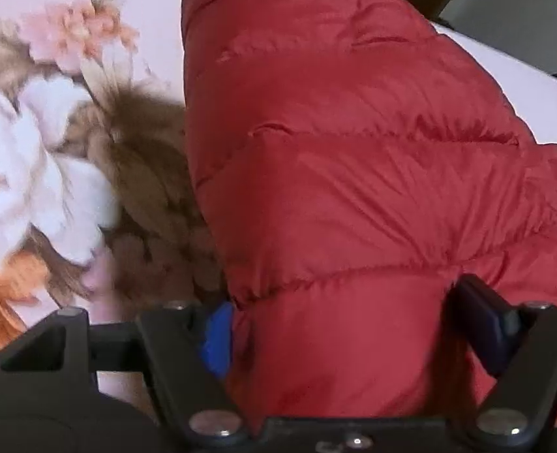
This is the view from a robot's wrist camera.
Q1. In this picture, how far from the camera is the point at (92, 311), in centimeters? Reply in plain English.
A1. The point at (92, 311) has a depth from the camera of 21.0 centimeters.

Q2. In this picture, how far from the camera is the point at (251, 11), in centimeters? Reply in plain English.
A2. The point at (251, 11) has a depth from the camera of 16.5 centimeters.

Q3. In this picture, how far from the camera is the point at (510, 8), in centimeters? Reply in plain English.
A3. The point at (510, 8) has a depth from the camera of 267.8 centimeters.

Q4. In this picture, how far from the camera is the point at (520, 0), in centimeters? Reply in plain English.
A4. The point at (520, 0) has a depth from the camera of 259.3 centimeters.

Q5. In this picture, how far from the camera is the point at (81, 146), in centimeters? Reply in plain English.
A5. The point at (81, 146) has a depth from the camera of 26.4 centimeters.

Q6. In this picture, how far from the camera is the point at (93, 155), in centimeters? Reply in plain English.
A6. The point at (93, 155) has a depth from the camera of 26.4 centimeters.

